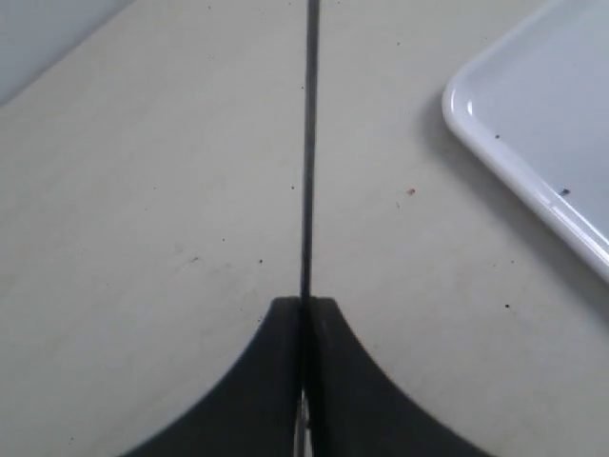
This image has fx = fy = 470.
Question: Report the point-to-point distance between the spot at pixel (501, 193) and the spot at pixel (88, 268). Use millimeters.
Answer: 268

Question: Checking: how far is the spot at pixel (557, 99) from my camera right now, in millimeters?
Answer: 275

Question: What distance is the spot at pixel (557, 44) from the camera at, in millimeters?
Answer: 286

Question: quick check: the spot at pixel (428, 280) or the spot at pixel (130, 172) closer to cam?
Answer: spot at pixel (428, 280)

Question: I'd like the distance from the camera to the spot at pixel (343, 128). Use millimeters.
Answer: 307

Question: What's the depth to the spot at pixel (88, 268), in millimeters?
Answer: 320

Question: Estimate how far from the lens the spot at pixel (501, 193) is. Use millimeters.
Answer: 267

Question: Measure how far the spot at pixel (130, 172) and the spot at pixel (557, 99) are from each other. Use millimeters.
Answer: 281

